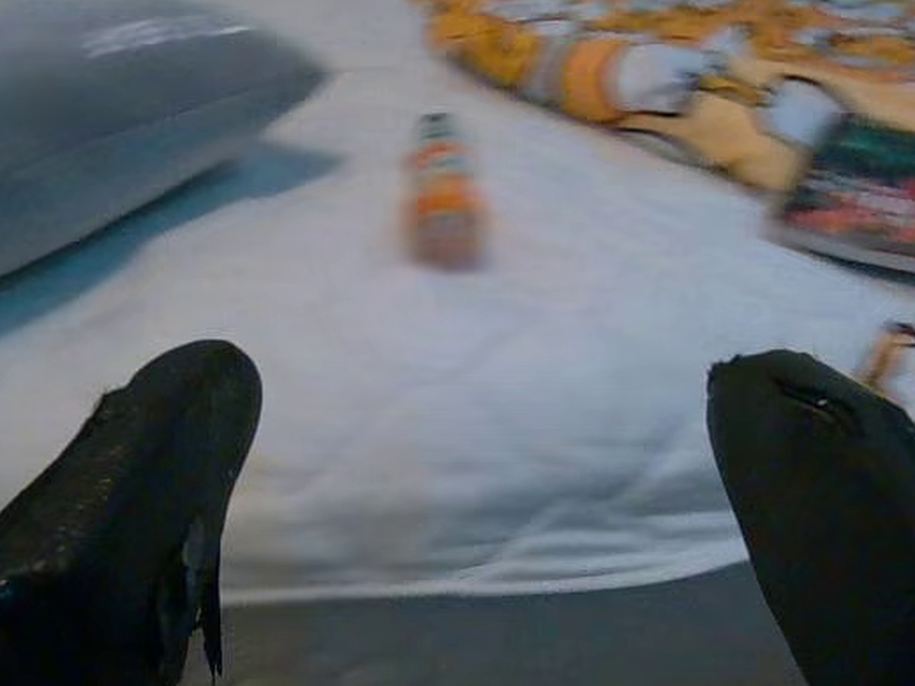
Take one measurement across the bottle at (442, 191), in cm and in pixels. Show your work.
Real span ≈ 4.9 cm
Opposite edges: (409, 191), (476, 191)
Span in the image = 476 − 409 = 67 px
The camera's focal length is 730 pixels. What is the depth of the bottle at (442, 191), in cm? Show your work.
Depth = focal length × real span ÷ span in the image = 730 × 4.9 ÷ 67 = 53.4 cm
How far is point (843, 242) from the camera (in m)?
0.50
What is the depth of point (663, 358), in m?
0.45
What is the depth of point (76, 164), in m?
0.45
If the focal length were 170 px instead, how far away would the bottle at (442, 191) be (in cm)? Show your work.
Depth = focal length × real span ÷ span in the image = 170 × 4.9 ÷ 67 = 12.4 cm
